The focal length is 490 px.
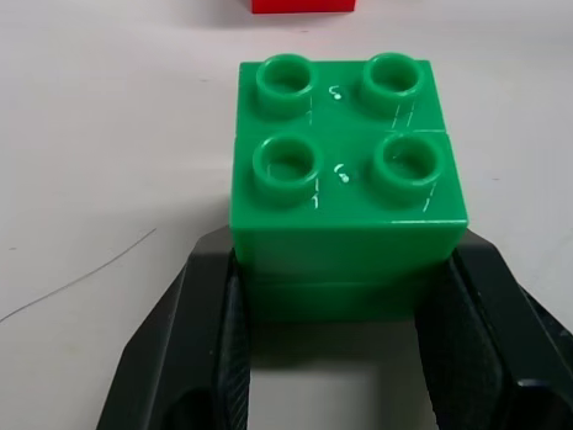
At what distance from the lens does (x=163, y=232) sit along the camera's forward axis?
98mm

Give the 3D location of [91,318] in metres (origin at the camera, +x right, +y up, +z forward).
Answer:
(-0.036, -0.019, 0.090)

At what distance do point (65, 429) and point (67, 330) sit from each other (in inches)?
0.68

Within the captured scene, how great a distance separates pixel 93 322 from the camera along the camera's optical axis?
8.9 centimetres

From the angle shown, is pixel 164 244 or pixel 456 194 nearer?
pixel 456 194

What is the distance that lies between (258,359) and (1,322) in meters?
0.049

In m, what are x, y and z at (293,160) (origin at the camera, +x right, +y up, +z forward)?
(0.001, 0.008, 0.075)

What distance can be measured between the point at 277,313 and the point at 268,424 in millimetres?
18

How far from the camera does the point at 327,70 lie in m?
0.085

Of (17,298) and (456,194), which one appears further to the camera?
(17,298)

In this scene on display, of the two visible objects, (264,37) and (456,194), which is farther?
(264,37)

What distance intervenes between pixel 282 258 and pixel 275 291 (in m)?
0.013

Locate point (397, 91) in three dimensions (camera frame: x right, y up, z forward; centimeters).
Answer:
(1.9, 2.2, 8.5)

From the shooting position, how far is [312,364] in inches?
3.24

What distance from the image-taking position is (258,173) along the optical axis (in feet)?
0.226

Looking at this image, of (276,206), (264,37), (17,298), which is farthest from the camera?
(264,37)

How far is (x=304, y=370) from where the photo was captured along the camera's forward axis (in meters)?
0.082

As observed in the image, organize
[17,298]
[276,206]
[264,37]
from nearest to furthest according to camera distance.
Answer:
1. [276,206]
2. [17,298]
3. [264,37]

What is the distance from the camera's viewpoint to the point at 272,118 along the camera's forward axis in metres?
0.080

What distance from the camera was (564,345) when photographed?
0.064 metres

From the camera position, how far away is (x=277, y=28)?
0.132 meters

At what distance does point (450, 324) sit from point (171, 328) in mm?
43
